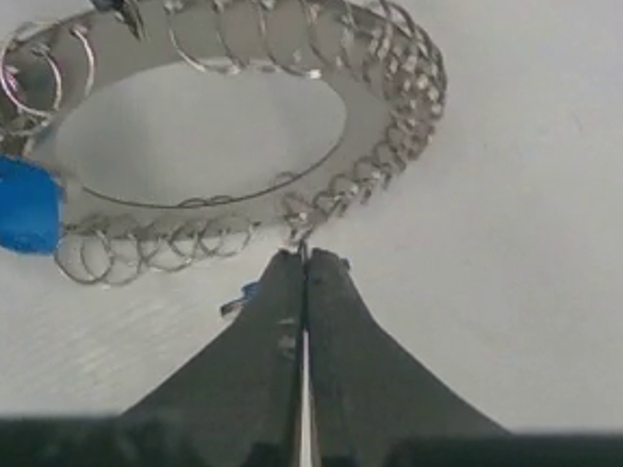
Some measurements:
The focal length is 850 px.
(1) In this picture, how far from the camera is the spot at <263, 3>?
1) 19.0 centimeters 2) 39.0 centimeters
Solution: 1
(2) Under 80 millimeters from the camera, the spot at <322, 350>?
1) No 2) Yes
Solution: 1
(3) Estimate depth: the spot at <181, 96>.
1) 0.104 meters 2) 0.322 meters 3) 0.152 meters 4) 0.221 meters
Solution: 2
